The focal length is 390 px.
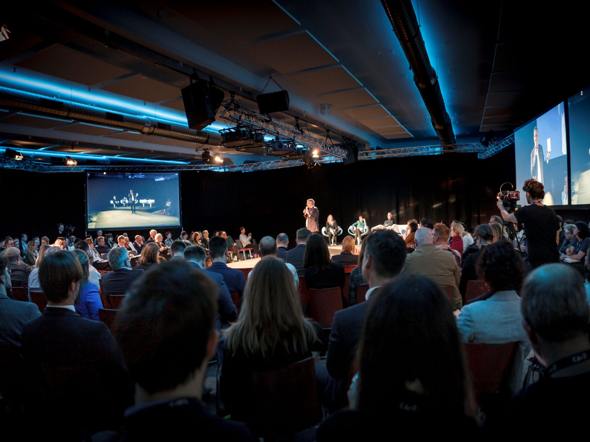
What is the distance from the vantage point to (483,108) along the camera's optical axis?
9.79m

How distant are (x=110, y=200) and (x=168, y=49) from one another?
10.1m

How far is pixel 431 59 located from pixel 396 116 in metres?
3.48

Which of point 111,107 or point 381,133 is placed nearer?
point 111,107

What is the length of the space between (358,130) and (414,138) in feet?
8.55

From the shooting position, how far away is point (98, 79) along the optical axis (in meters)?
6.35

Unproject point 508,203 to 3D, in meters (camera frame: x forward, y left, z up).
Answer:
(3.96, -2.15, 0.17)

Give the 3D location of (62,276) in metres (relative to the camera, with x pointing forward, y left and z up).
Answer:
(1.99, 1.21, -0.29)

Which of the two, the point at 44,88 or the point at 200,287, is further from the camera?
the point at 44,88

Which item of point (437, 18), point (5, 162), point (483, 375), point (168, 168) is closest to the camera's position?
point (483, 375)

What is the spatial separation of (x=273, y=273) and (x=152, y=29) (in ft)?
15.3

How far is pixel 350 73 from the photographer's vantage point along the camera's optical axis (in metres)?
6.79

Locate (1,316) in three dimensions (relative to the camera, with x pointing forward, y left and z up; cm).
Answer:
(219, 168, -55)

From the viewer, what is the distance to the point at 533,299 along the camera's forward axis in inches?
46.5

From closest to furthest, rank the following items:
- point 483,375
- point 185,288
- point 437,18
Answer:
1. point 185,288
2. point 483,375
3. point 437,18

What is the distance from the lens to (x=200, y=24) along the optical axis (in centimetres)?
499

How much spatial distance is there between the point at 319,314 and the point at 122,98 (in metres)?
6.67

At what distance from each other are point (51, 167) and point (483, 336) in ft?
47.9

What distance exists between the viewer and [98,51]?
17.4 feet

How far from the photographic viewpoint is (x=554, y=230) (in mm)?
3653

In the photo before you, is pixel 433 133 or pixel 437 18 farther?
pixel 433 133

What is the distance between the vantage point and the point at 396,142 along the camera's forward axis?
14.6m

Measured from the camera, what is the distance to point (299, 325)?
190cm
